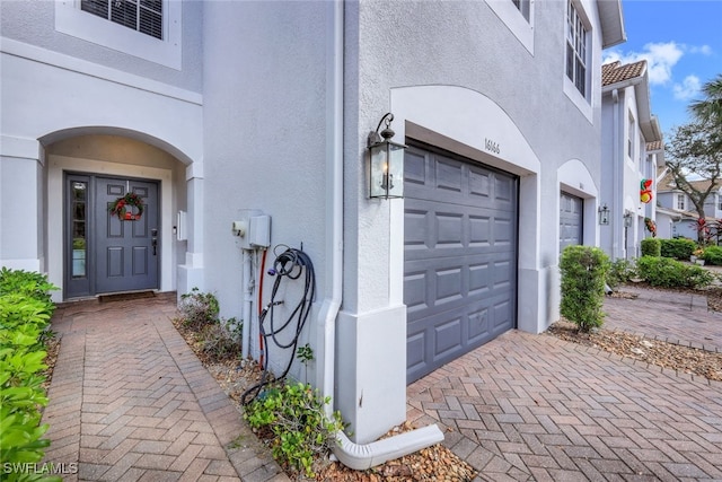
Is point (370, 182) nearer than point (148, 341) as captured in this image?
Yes

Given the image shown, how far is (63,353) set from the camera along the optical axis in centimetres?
373

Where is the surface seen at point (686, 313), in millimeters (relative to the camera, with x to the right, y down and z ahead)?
(6354, 1410, 6449)

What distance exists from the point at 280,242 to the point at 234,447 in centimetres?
167

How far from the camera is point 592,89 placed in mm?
7371

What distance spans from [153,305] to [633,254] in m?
17.3

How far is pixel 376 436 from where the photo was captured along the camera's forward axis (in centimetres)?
248

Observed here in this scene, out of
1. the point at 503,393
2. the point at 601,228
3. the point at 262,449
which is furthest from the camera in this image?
the point at 601,228

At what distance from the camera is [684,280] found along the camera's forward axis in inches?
346

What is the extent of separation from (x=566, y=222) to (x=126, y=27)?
332 inches

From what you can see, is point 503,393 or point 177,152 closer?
point 503,393

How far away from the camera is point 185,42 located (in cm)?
557

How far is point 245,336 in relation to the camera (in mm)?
3670

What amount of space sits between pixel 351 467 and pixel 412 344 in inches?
53.1

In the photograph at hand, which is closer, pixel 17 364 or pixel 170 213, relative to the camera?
pixel 17 364

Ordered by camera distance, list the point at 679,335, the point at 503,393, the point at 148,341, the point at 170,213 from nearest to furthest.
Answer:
the point at 503,393 → the point at 148,341 → the point at 679,335 → the point at 170,213

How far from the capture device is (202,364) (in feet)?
12.0

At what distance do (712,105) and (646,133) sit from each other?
22.5ft

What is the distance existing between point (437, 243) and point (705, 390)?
122 inches

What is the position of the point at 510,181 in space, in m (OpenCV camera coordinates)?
(2.22, -0.89, 4.91)

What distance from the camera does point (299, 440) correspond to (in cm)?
213

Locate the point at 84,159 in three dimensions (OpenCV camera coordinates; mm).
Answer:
(-5217, -1530, 6223)

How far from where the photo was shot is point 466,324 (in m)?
4.12
